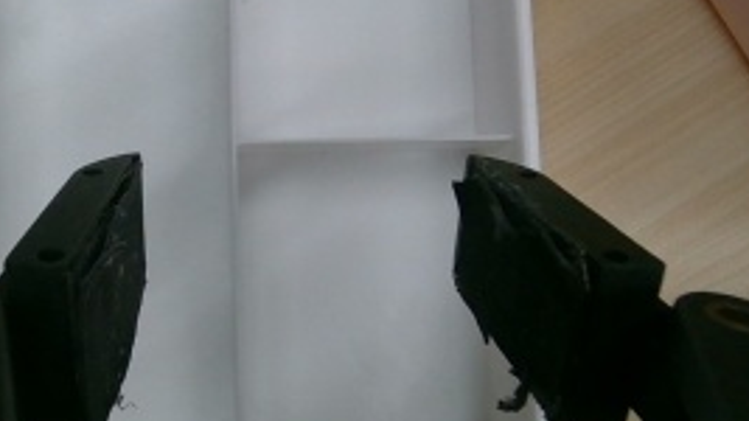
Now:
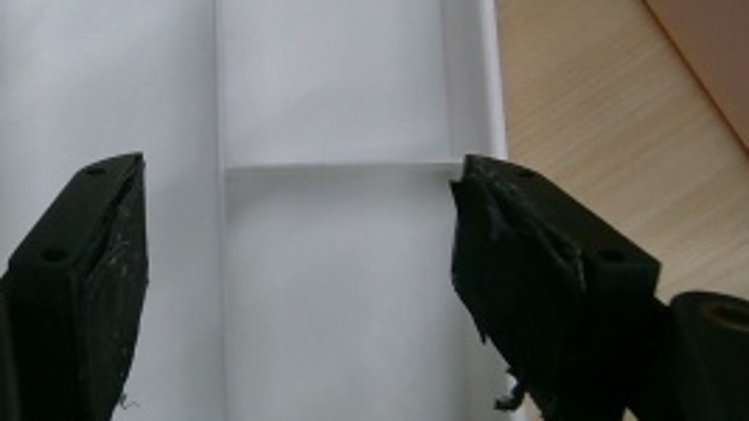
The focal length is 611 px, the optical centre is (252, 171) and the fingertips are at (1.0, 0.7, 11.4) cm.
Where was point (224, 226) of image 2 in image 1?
[236, 203]
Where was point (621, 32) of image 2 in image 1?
[662, 1]
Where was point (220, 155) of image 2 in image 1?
[232, 130]
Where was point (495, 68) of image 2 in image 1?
[528, 39]
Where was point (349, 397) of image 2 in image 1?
[363, 382]
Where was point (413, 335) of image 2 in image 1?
[431, 320]
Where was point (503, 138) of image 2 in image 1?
[534, 114]
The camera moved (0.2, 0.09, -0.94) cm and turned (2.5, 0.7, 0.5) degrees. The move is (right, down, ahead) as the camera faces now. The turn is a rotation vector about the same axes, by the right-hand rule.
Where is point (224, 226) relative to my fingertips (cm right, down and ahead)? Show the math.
In image 1: (236, 203)
Lens distortion: small
Corrected for the turn = (236, 203) rotated by (-2.5, -0.7, -0.5) degrees = (229, 230)
Disparity in x = 229 − 224 = 5 px, too small to triangulate
Depth by eye ≈ 18.9 cm
Right of the camera = (x − centre x) × depth / focal length = (224 − 252) × 18.9 / 611 = -0.9 cm
Down from the camera = (y − centre y) × depth / focal length = (226 − 171) × 18.9 / 611 = 1.7 cm
From the fingertips = (right, down, depth) − fingertips = (-0.9, 1.7, 18.9) − (1.0, 0.7, 11.4) = (-1.9, 1.0, 7.5) cm
Between the fingers? no
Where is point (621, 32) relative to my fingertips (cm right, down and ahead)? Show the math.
In image 1: (662, 1)
Lens distortion: small
Corrected for the turn = (662, 1) rotated by (-2.5, -0.7, -0.5) degrees = (645, 27)
Disparity in x = 645 − 621 = 24 px
Pixels from centre = 645 − 252 = 393 px
Depth = (focal length × move right − pixels from centre × move ahead) / disparity = (611 × 0.2 − 393 × (-0.94)) / 24 = (122.2 − (-369.42)) / 24 = 491.62 / 24 = 20.5 cm
Right of the camera = (x − centre x) × depth / focal length = (621 − 252) × 20.5 / 611 = 12.4 cm
Down from the camera = (y − centre y) × depth / focal length = (32 − 171) × 20.5 / 611 = -4.7 cm
From the fingertips = (right, down, depth) − fingertips = (12.4, -4.7, 20.5) − (1.0, 0.7, 11.4) = (11.4, -5.4, 9.1) cm
Between the fingers? no
